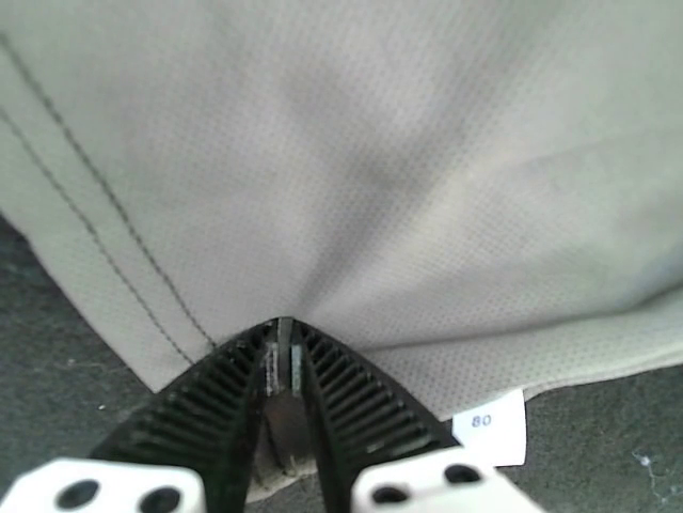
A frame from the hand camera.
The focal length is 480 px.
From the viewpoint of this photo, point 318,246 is 139 millimeters away.
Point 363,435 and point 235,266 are 62 millimeters apart.
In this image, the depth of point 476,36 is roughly 118 millimeters.
